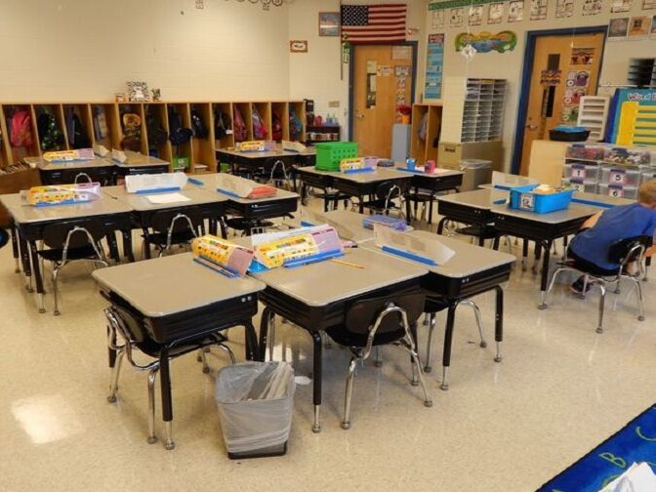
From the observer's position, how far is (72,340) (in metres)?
3.49

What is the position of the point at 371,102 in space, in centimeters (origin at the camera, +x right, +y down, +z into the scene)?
(81, -264, 975)

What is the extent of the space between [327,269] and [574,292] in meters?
2.61

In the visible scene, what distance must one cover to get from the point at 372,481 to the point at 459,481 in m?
0.37

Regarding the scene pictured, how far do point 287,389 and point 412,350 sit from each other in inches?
26.8

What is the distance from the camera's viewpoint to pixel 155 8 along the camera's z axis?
847cm

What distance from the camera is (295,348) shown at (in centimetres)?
344

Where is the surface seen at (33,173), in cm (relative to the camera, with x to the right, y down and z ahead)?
(-322, -80, 594)

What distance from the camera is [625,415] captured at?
2.69m

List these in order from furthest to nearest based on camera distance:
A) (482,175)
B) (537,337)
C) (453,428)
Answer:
(482,175)
(537,337)
(453,428)

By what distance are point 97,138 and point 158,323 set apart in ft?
22.8

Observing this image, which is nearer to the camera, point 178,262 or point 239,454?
point 239,454

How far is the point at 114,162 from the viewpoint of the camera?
6.10 m

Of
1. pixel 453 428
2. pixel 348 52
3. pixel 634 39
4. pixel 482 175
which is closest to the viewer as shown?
pixel 453 428

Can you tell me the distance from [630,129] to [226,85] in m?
6.43

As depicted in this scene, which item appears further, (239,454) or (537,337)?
(537,337)

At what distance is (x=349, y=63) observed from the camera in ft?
31.5

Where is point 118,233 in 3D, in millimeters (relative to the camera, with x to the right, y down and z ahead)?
(-2334, -137, 6019)

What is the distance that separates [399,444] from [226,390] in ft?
2.77

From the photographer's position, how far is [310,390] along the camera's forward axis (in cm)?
293

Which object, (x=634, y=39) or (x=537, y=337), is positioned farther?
(x=634, y=39)

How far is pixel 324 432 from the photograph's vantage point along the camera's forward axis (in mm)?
2568

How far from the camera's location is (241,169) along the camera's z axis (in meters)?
7.41
